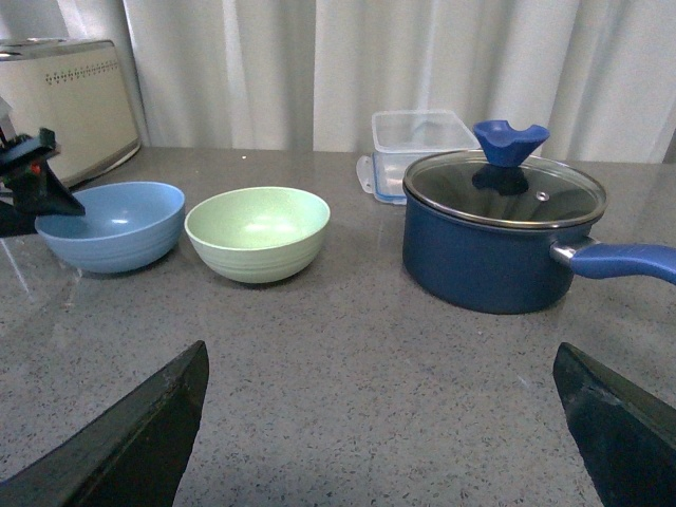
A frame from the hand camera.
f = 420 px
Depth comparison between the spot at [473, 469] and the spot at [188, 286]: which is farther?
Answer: the spot at [188, 286]
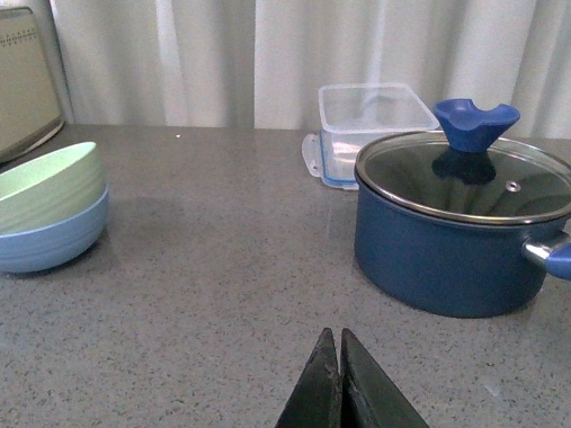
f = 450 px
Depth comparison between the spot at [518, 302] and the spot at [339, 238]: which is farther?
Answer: the spot at [339, 238]
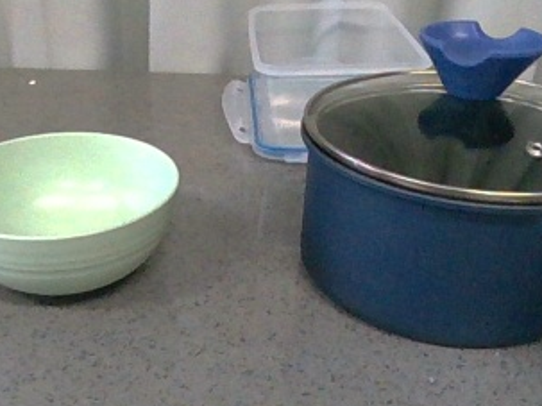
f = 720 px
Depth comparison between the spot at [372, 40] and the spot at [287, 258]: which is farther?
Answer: the spot at [372, 40]
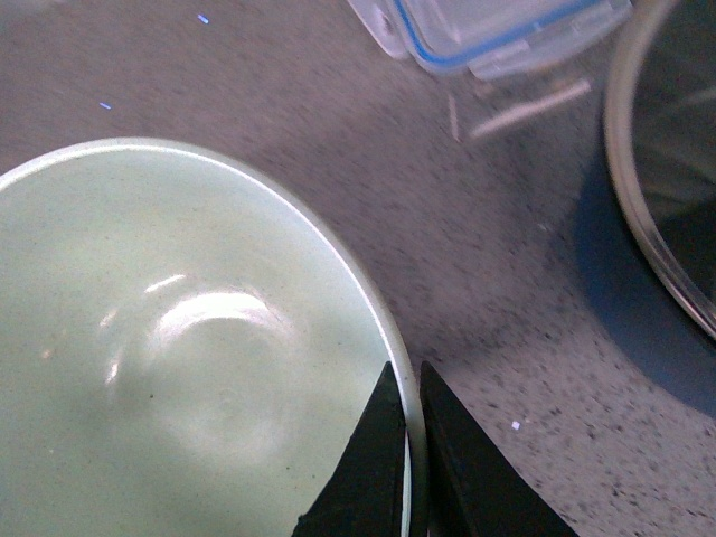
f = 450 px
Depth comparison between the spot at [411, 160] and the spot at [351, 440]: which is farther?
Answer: the spot at [411, 160]
